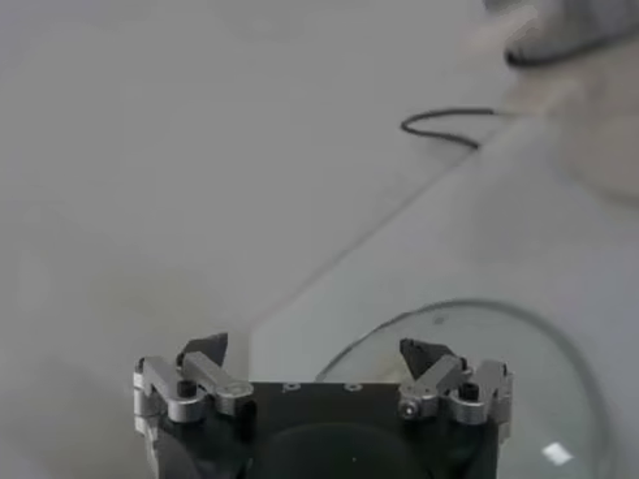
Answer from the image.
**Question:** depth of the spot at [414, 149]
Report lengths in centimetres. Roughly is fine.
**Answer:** 65 centimetres

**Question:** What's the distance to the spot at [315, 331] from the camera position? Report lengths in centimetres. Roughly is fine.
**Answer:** 56 centimetres

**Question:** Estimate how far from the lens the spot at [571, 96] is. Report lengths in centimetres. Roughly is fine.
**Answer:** 32 centimetres

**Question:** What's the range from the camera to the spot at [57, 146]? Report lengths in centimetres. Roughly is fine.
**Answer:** 57 centimetres

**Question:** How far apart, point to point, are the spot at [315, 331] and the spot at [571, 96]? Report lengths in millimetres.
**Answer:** 375 millimetres

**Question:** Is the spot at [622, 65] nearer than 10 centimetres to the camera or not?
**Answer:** no

